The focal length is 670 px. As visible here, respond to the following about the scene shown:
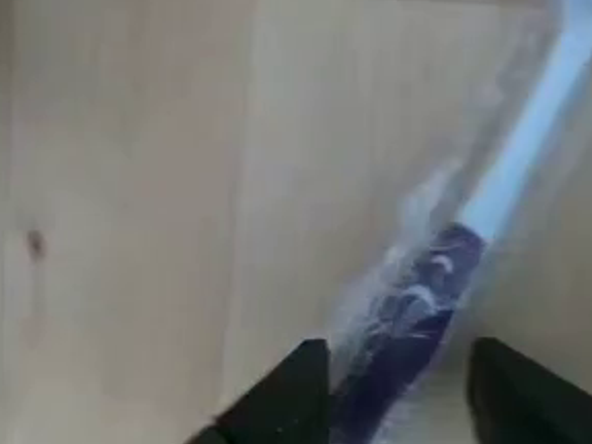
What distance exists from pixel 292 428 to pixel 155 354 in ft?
0.123

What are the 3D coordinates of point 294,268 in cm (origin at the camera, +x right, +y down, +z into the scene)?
(0.0, 0.7, 9.4)

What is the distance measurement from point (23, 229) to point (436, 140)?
0.067 meters

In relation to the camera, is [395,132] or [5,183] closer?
[395,132]

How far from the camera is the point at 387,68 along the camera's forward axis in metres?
0.087

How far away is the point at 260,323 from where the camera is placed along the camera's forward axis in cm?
9.7

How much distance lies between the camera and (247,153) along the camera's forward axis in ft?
0.309

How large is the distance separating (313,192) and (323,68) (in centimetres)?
1.7

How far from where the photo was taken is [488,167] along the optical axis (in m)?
0.085

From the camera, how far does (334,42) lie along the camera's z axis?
8.9 cm

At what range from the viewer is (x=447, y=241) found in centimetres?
8.8

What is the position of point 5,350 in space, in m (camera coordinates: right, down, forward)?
(-0.049, 0.022, 0.114)

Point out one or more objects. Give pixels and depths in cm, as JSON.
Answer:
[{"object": "single blue-handled toothbrush", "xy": [496, 198], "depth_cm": 8.6}]

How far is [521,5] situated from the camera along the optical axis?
82 millimetres

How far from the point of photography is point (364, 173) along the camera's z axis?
0.090 metres
